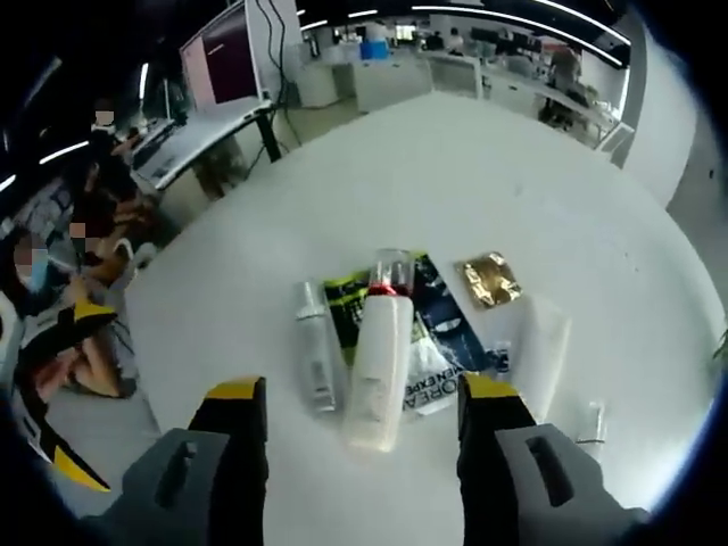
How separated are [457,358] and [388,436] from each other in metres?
0.092

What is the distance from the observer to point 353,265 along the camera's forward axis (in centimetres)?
26.9

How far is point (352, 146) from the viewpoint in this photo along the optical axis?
45.0cm

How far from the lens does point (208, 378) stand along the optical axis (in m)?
0.206

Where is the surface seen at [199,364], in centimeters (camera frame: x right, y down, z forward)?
(-18.1, 10.2, 21.6)

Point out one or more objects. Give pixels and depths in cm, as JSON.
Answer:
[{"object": "slim white tube-like bottle", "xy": [311, 353], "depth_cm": 18.8}, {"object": "broad white squeeze tube", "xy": [543, 347], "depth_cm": 17.2}, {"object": "small gold foil packet", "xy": [490, 279], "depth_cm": 23.4}]

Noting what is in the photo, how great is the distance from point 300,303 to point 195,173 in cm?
168.9

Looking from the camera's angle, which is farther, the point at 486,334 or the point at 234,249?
the point at 234,249

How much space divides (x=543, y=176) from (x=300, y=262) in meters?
0.466

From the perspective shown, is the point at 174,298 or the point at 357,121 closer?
the point at 174,298

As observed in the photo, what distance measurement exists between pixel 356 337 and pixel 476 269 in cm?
14.8

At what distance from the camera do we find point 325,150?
0.452 m

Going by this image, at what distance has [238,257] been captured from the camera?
30.2cm

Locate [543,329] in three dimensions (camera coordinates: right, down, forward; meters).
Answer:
(0.185, 0.055, 0.188)

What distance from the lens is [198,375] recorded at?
0.208 m

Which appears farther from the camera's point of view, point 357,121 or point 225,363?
point 357,121

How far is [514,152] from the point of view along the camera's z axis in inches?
15.63

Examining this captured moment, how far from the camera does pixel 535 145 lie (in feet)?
1.400
